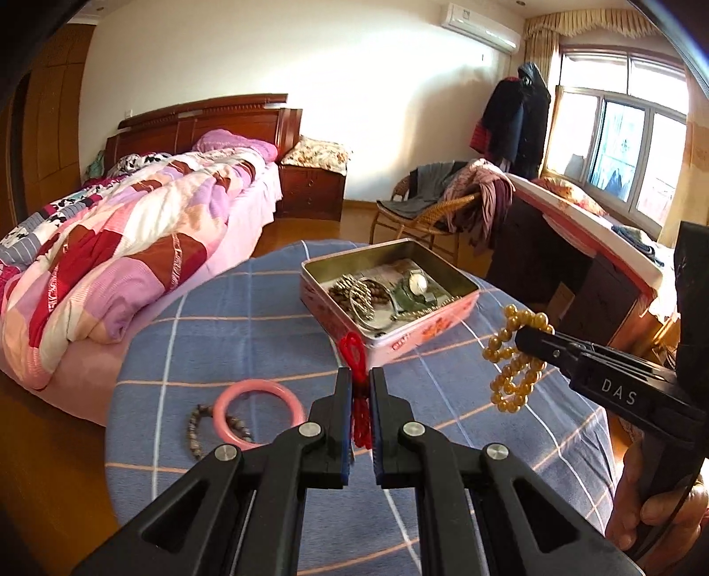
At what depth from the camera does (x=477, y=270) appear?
186.9 cm

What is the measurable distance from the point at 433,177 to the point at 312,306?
1.446 m

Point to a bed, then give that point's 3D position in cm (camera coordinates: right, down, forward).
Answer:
(132, 247), at (-62.9, -16.3, 55.8)

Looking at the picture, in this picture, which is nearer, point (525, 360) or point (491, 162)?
point (525, 360)

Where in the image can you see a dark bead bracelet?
(194, 430)

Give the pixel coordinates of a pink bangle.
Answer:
(259, 409)

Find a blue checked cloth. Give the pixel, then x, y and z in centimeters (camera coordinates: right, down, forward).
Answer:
(248, 319), at (-13.0, 1.6, 31.0)

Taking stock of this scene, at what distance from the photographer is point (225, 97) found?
1.642 meters

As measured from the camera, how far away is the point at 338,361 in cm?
28.8

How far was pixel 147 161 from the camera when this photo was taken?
1.419 metres

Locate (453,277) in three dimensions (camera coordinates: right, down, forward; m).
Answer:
(0.144, -0.043, 0.392)

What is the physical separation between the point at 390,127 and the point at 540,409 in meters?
2.565

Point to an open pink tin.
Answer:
[443,317]

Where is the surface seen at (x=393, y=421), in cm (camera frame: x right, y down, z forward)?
(1.2, 3.9, 8.6)

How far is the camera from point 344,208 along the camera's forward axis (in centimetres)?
251.9

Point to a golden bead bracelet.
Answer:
(514,359)

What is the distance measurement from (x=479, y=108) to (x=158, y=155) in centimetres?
296.1

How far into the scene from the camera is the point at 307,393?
0.821ft

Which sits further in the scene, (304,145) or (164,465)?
(304,145)

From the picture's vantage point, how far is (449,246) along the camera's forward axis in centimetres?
167.2

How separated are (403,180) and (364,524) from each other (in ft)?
5.451

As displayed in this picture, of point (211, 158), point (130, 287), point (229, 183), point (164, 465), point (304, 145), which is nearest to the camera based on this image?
point (164, 465)

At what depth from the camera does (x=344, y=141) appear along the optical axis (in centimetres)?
215.5
